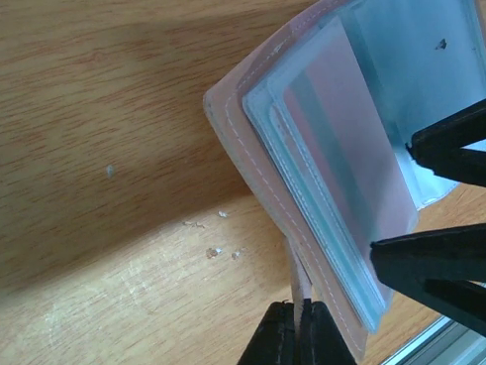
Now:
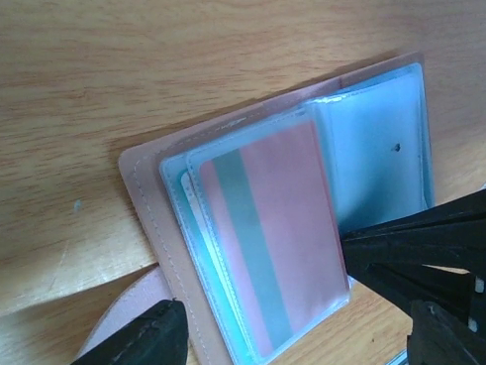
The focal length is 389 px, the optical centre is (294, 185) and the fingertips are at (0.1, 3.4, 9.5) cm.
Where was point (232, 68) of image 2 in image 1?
[245, 4]
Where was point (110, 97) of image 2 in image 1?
[121, 56]
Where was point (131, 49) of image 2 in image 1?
[132, 0]
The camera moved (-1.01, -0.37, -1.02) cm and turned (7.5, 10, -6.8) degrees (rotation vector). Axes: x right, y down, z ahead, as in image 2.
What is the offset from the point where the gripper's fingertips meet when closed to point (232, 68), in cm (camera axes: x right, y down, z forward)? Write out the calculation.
Match in image 1: (245, 4)
Lens distortion: small
Without the rotation = (245, 4) rotated by (-7.5, -10, 6.8) degrees = (197, 50)
Disparity in x = 197 − 232 = -35 px
Pixels from centre = 197 − 294 = -97 px
Depth = (focal length × move right − pixels from centre × move ahead) ÷ disparity = (389 × (-1.01) − (-97) × (-1.02)) ÷ (-35) = (-392.89 − 98.94) ÷ (-35) = -491.83 ÷ (-35) = 14.1 cm
Right of the camera = (x − centre x) × depth ÷ focal length = (232 − 294) × 14.1 ÷ 389 = -2.2 cm
Down from the camera = (y − centre y) × depth ÷ focal length = (68 − 185) × 14.1 ÷ 389 = -4.2 cm
Offset = (right, down, depth) − fingertips = (-2.2, -4.2, 14.1) − (0.1, 3.4, 9.5) = (-2.3, -7.6, 4.6) cm
Between the fingers? no
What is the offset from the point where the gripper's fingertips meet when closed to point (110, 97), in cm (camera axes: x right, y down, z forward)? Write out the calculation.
Match in image 1: (121, 56)
Lens distortion: small
Without the rotation = (121, 56) rotated by (-7.5, -10, 6.8) degrees = (56, 77)
Disparity in x = 56 − 110 = -54 px
Pixels from centre = 56 − 294 = -238 px
Depth = (focal length × move right − pixels from centre × move ahead) ÷ disparity = (389 × (-1.01) − (-238) × (-1.02)) ÷ (-54) = (-392.89 − 242.76) ÷ (-54) = -635.65 ÷ (-54) = 11.8 cm
Right of the camera = (x − centre x) × depth ÷ focal length = (110 − 294) × 11.8 ÷ 389 = -5.6 cm
Down from the camera = (y − centre y) × depth ÷ focal length = (97 − 185) × 11.8 ÷ 389 = -2.7 cm
Offset = (right, down, depth) − fingertips = (-5.6, -2.7, 11.8) − (0.1, 3.4, 9.5) = (-5.7, -6.1, 2.3) cm
Between the fingers? no
